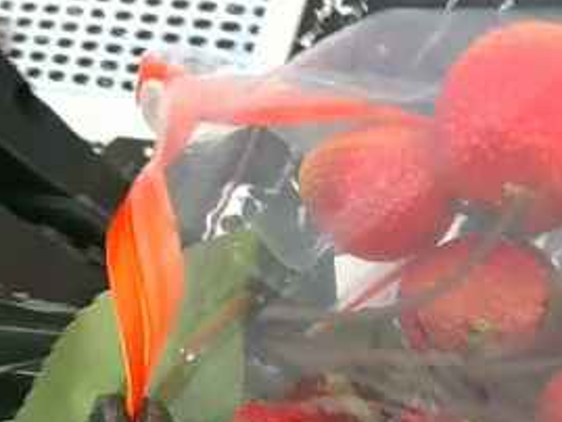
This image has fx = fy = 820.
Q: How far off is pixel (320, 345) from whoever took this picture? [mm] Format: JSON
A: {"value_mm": 174}
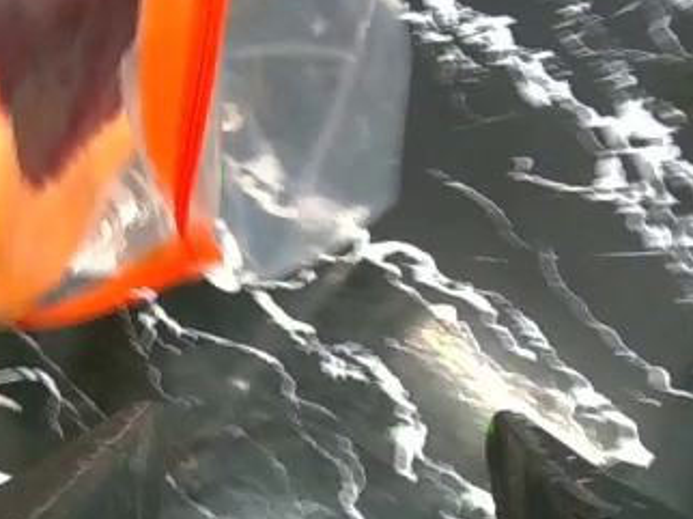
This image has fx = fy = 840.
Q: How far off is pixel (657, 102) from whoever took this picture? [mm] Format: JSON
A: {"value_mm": 418}
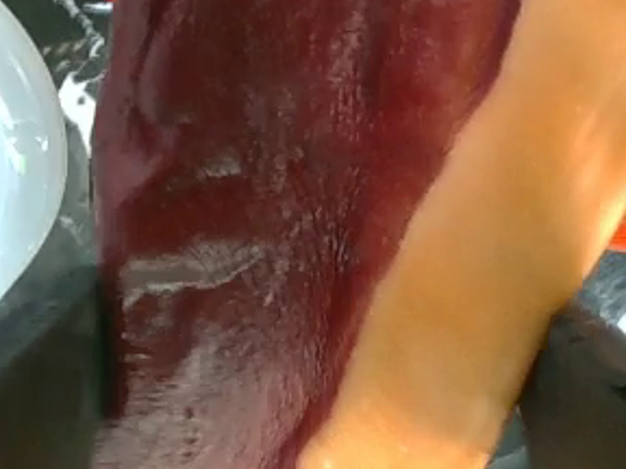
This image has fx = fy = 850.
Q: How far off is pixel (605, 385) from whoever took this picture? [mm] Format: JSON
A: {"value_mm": 102}
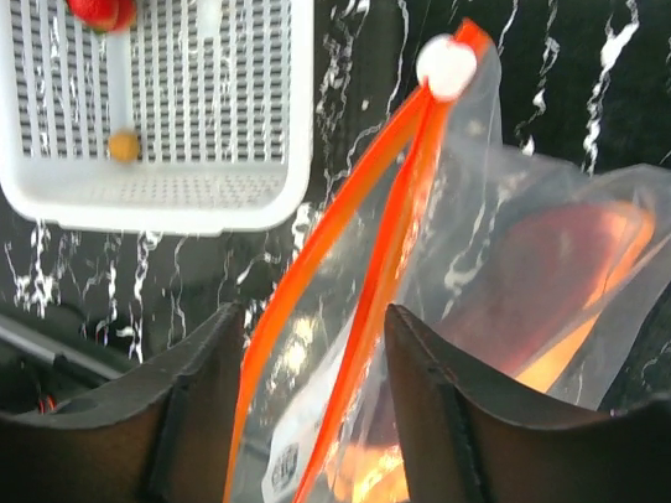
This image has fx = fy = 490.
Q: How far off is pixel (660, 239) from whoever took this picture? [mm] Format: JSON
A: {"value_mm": 321}
